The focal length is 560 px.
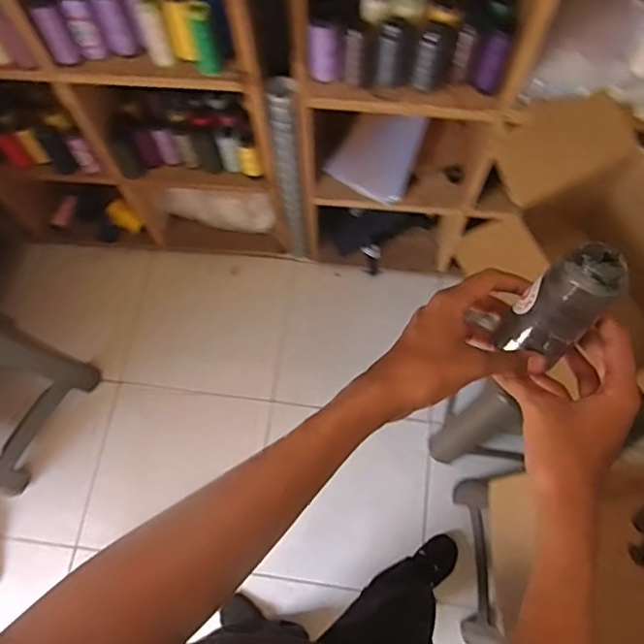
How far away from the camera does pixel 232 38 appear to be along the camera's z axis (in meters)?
0.897

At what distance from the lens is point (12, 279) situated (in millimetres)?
1494

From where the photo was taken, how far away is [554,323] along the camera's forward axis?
40.1 centimetres

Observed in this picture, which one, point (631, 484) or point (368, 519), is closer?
point (631, 484)

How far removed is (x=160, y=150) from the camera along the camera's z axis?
1178 mm

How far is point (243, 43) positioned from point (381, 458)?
0.970 metres

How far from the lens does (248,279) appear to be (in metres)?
1.551

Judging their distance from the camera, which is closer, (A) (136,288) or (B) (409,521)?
(B) (409,521)

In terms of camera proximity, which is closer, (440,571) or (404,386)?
(404,386)

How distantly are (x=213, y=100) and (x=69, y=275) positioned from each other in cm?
67.4

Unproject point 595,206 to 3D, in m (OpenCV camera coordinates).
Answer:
(0.434, -0.184, 0.893)

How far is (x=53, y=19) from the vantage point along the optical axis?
2.843 ft

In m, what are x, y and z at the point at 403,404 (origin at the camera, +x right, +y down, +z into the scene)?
(0.052, 0.053, 0.359)

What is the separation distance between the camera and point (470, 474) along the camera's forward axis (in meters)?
1.297

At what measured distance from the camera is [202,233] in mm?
1548

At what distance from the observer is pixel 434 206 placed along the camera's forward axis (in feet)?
4.050

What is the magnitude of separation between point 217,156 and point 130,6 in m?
0.345

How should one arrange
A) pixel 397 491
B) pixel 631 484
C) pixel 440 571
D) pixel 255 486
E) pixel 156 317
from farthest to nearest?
pixel 156 317 → pixel 397 491 → pixel 440 571 → pixel 631 484 → pixel 255 486

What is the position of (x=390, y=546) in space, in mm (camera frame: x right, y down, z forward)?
(160, 525, 1313)

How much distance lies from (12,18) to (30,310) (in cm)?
80.9

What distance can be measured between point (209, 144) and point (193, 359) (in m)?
0.608

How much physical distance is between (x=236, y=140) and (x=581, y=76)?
644 mm

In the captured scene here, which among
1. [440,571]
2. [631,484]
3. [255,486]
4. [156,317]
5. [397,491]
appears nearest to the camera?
[255,486]
